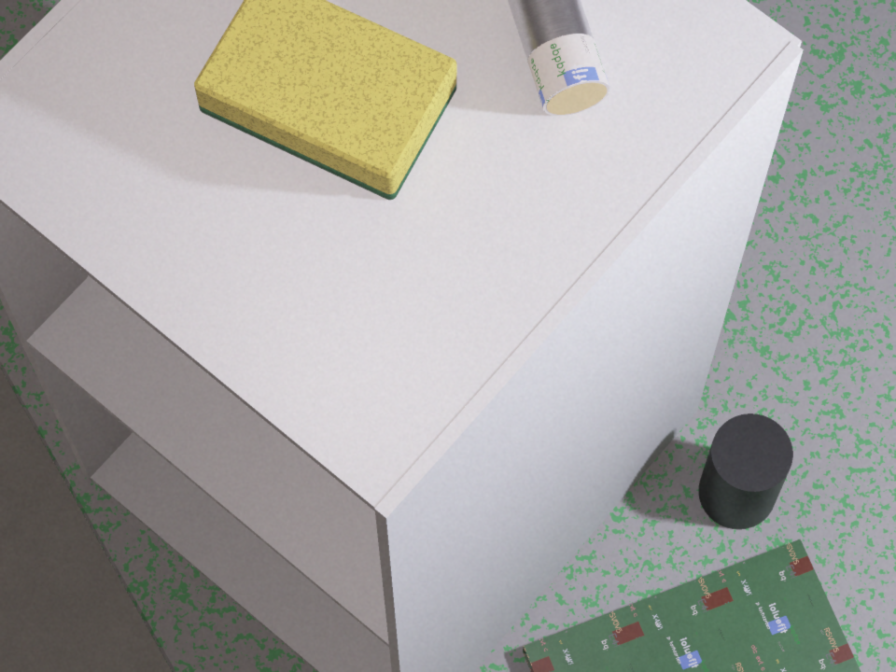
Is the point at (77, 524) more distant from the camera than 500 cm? no
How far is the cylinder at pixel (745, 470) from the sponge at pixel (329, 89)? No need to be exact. 54 cm
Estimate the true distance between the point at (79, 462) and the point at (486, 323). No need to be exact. 58 cm
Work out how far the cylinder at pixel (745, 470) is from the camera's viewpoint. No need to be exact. 159 cm
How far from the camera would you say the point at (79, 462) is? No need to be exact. 165 cm
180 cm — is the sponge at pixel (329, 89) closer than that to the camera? yes
